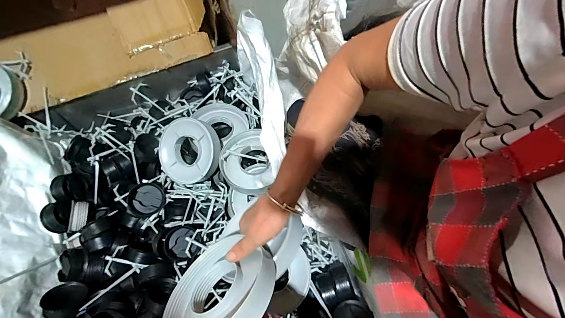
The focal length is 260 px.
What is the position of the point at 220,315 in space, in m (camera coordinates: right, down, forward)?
(-0.076, 0.193, 0.324)

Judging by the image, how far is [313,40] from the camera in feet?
1.623

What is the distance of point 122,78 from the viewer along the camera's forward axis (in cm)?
71.7

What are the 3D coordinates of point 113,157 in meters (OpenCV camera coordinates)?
(-0.449, -0.003, 0.700)

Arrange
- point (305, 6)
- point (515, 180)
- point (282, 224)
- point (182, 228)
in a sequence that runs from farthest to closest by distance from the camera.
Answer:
point (182, 228)
point (305, 6)
point (282, 224)
point (515, 180)

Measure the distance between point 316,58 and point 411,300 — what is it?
1.389 feet

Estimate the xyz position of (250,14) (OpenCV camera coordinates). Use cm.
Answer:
(-8.2, -36.4, 66.8)

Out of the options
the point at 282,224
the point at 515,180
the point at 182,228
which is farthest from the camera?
the point at 182,228

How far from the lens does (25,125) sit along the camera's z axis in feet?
2.186

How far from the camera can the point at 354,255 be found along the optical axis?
49.5 centimetres

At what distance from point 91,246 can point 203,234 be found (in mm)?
246

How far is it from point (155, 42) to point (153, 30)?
0.032 m

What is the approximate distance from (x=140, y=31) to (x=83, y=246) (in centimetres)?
57.0

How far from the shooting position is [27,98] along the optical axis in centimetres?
67.9

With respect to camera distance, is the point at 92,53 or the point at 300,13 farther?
the point at 92,53

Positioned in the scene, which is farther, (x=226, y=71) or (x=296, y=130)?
(x=226, y=71)

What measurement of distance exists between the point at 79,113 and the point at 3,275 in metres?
0.458

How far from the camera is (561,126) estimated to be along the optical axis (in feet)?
0.512

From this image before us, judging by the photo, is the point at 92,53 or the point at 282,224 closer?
the point at 282,224

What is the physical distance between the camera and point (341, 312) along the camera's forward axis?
1.684ft

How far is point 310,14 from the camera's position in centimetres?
50.7

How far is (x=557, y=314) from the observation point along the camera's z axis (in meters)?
0.177

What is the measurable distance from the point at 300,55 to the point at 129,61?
1.634ft
